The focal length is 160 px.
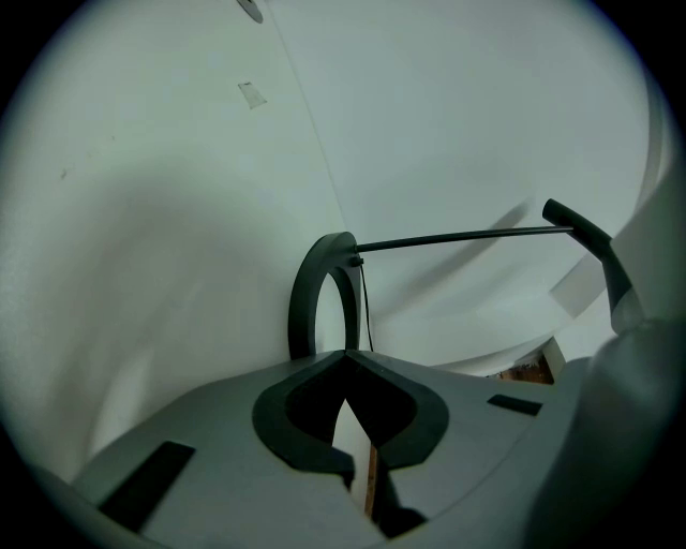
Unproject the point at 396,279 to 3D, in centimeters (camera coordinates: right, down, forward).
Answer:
(12.6, 1.5, 36.1)

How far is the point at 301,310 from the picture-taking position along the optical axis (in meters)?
0.104

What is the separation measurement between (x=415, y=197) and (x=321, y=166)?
0.530 ft

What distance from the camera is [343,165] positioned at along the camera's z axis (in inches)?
8.98

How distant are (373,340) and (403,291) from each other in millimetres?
171

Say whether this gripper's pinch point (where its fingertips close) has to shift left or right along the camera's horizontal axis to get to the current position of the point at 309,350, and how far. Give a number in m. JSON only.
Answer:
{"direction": "left", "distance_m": 0.030}

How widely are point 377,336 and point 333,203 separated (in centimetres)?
37.7

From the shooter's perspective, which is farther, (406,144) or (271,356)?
(406,144)

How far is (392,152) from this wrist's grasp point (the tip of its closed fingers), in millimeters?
264

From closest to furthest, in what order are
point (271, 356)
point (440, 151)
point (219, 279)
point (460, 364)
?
point (219, 279) → point (271, 356) → point (440, 151) → point (460, 364)

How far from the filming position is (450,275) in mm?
337

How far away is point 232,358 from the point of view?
0.061 metres

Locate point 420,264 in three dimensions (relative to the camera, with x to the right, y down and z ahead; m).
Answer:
(0.171, -0.018, 0.328)

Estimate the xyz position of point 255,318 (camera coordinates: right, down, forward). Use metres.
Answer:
(-0.045, 0.024, 0.077)

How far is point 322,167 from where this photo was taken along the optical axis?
20.7 centimetres

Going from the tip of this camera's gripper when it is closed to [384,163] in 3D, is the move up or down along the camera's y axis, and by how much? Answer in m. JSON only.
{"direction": "up", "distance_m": 0.223}

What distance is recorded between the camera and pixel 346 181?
0.245m

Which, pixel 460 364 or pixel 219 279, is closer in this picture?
pixel 219 279

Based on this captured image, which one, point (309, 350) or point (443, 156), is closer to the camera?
point (309, 350)

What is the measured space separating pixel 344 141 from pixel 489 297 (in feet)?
1.741

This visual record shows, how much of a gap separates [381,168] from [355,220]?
0.325 feet

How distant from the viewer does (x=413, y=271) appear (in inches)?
13.50

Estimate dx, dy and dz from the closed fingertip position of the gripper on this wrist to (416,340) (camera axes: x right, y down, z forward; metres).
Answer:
(0.199, 0.135, 0.296)

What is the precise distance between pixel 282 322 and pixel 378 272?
0.940 ft

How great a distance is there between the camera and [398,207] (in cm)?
26.1

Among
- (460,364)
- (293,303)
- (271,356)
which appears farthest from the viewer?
(460,364)

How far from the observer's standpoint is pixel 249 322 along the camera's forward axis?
7.3 centimetres
